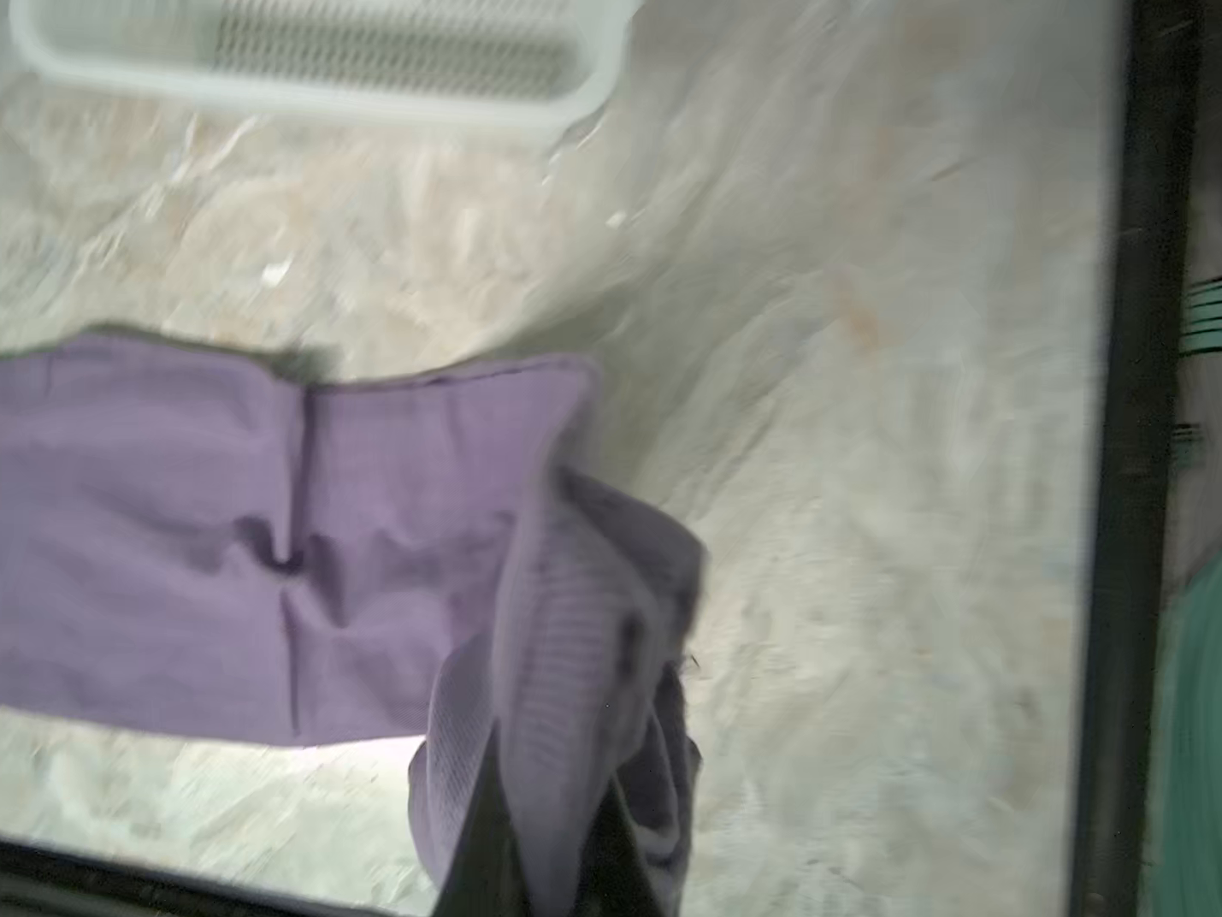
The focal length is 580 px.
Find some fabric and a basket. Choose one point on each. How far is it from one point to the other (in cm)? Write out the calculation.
Fabric: pixel (108, 529), depth: about 40.7 cm
Basket: pixel (427, 16), depth: about 41.4 cm
Difference across the image: about 41.1 cm
Depth difference = 41.4 - 40.7 = 0.7 cm
Straight-line distance = sqrt(difference across the image^2 + depth difference^2) = sqrt(41.1^2 + 0.7^2) = 41.1 cm
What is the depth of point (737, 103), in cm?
38.7
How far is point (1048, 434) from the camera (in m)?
0.362
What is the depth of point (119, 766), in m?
0.400
